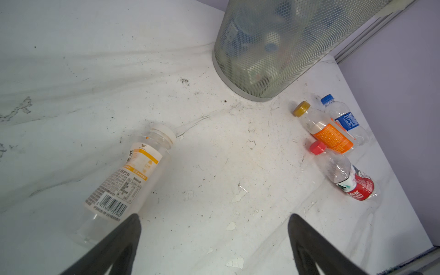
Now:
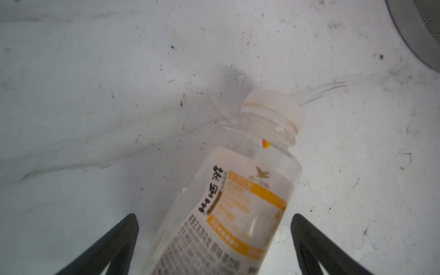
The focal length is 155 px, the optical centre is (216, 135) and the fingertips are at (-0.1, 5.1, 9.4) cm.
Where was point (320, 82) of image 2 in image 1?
[195, 118]
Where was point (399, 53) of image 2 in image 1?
[234, 98]
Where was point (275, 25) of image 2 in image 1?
[166, 98]
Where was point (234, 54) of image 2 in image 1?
[146, 114]
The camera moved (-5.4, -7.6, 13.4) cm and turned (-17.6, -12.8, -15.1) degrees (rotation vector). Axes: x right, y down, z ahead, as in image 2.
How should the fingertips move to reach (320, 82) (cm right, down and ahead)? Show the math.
Same point in image 1: (195, 118)
Lens distortion: small
Corrected for the turn = (195, 118) rotated by (17.6, 12.8, 15.1) degrees = (242, 66)
Shift in x = 242 - 320 = -78 px
Pixels from centre = 242 - 216 = 26 px
Depth = (focal length * move right - pixels from centre * move ahead) / shift = (155 * (-5.4) - 26 * 13.4) / (-78) = (-837 - 348.4) / (-78) = -1185.4 / (-78) = 15.2 cm
Right of the camera ≈ 10.3 cm
Down from the camera ≈ -4.9 cm
From the fingertips = (right, down, depth) - fingertips = (10.3, -4.9, 15.2) - (-0.1, 5.1, 9.4) = (10.4, -10.0, 5.8) cm
Would the fingertips close on that exact spot? no
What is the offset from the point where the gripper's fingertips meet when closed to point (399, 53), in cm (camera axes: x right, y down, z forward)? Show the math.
Same point in image 1: (234, 98)
Lens distortion: small
Corrected for the turn = (234, 98) rotated by (17.6, 12.8, 15.1) degrees = (294, 50)
Shift in x = 294 - 399 = -105 px
Pixels from centre = 294 - 216 = 78 px
Depth = (focal length * move right - pixels from centre * move ahead) / shift = (155 * (-5.4) - 78 * 13.4) / (-105) = (-837 - 1045.2) / (-105) = -1882.2 / (-105) = 17.9 cm
Right of the camera ≈ 21.3 cm
Down from the camera ≈ -8.9 cm
From the fingertips = (right, down, depth) - fingertips = (21.3, -8.9, 17.9) - (-0.1, 5.1, 9.4) = (21.4, -14.0, 8.5) cm
Would the fingertips close on that exact spot? no
